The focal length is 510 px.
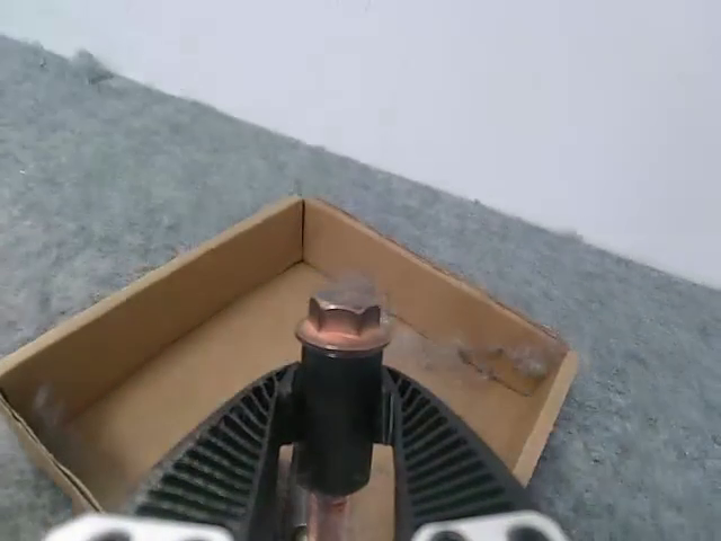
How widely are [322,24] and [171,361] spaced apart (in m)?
0.248

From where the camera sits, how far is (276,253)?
0.295 metres

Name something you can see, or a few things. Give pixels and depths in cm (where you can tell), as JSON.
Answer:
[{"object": "cardboard box", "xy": [170, 306]}, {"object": "dark sleeve", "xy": [339, 435], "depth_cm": 11.1}]

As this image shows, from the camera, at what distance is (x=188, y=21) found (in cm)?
39.7

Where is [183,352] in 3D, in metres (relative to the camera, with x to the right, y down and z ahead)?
(-0.086, 0.043, 0.258)

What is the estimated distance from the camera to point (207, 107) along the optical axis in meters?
0.434

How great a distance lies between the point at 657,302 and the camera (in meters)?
0.334

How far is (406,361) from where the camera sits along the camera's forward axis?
0.868 feet

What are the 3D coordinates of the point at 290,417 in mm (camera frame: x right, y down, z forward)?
(-14, 33, 112)

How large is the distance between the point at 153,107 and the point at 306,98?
129mm

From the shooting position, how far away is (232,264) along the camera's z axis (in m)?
0.272

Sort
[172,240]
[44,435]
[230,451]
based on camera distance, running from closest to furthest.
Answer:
1. [230,451]
2. [44,435]
3. [172,240]

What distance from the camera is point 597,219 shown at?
14.41 inches

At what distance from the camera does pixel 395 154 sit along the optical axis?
39.8 centimetres

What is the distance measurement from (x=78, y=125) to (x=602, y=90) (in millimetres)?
368

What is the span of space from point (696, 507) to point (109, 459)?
26.2 cm

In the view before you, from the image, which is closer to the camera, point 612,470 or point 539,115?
point 612,470

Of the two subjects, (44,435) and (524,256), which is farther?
(524,256)
